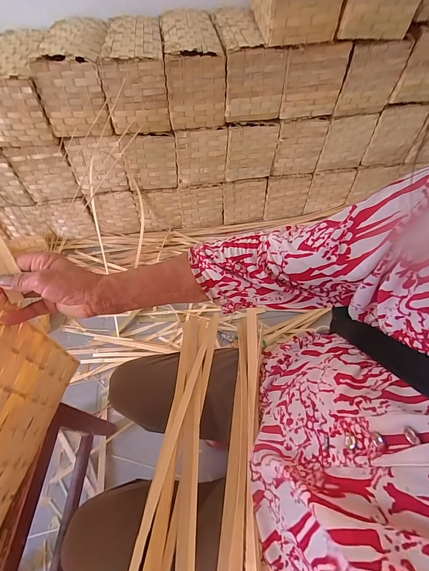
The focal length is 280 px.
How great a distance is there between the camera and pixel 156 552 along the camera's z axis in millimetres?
362

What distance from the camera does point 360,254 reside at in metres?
0.262

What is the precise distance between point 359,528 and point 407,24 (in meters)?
1.047

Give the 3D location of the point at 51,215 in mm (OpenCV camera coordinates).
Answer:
(-677, -290, 1137)

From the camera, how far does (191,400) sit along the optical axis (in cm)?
45.0

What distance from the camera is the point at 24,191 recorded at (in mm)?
1040

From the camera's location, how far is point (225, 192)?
44.80 inches

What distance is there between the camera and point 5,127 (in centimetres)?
85.9

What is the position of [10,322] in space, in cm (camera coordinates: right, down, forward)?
(-25.5, 4.5, 34.8)

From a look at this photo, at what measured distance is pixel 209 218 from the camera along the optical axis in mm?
1220

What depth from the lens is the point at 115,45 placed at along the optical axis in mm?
836

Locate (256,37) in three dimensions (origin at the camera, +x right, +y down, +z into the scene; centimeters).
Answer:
(11.9, -72.6, 79.6)

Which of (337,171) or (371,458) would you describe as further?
(337,171)

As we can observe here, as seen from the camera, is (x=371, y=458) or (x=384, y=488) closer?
(x=384, y=488)

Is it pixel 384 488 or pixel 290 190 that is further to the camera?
pixel 290 190

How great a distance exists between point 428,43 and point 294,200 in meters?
0.591

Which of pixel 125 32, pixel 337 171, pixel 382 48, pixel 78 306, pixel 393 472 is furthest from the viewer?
pixel 337 171

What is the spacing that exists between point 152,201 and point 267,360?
0.891m

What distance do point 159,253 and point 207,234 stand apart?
0.231m

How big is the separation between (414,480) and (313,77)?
0.993 meters

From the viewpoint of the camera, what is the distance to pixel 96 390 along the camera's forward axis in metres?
0.899

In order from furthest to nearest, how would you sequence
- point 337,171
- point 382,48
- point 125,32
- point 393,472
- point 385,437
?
point 337,171, point 125,32, point 382,48, point 385,437, point 393,472

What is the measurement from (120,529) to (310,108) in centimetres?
112.8
